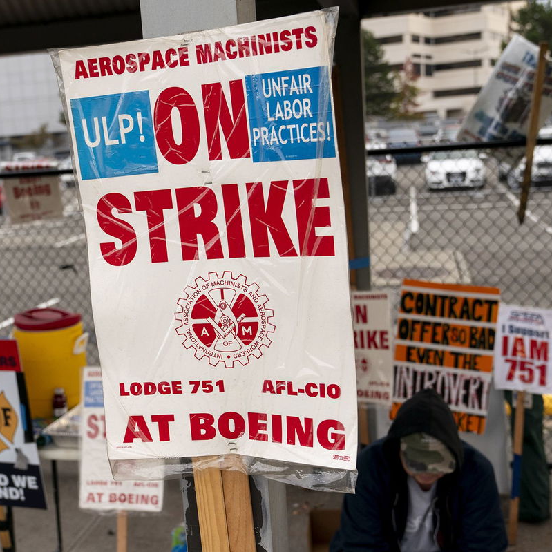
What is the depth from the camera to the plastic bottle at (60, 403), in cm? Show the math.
Opposite edges: (57, 387), (59, 417)
Physical size across the line of sight ≈ 15.3 cm
Size in the image = √((59 − 57)² + (417 − 387)²) = 30 px
Focal length ≈ 760 px
Depth = focal length × physical size / size in the image = 760 × 15.3 / 30 = 387.6 cm
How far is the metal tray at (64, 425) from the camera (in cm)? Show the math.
Opposite edges: (77, 406), (76, 448)
Physical size across the line of sight ≈ 20.9 cm
Size in the image = √((77 − 76)² + (448 − 406)²) = 42 px
Depth = focal length × physical size / size in the image = 760 × 20.9 / 42 = 378.2 cm
